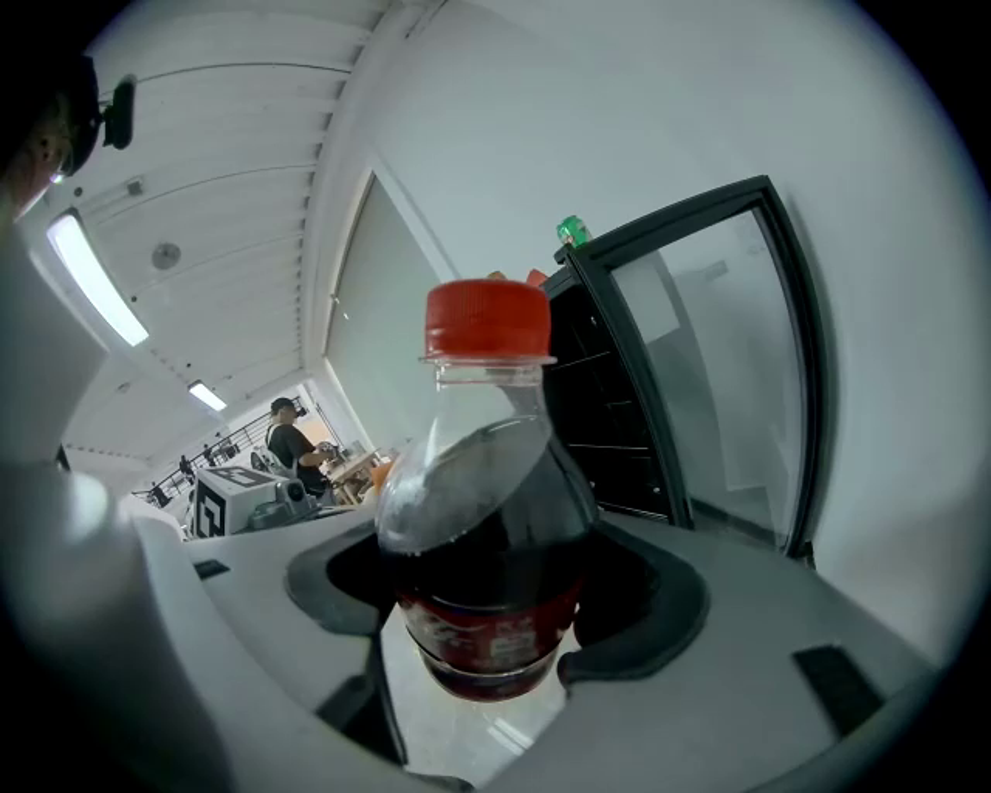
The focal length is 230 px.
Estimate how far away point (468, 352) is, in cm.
7.1
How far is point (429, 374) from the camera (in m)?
1.79
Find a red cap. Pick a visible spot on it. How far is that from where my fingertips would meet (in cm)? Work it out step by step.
Where the fingertips would meet: at (480, 505), depth ≈ 10.7 cm
Red cap: at (488, 318), depth ≈ 7.2 cm
Forward = object depth − fingertip depth = 7.2 − 10.7 = -3.5 cm
Right of the fingertips ≈ 0.5 cm
Down from the fingertips ≈ -7.7 cm
Distance = √(forward² + right² + down²) = √((-3.5)² + 0.5² + (-7.7)²) = 8.5 cm
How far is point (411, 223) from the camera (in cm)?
103.7
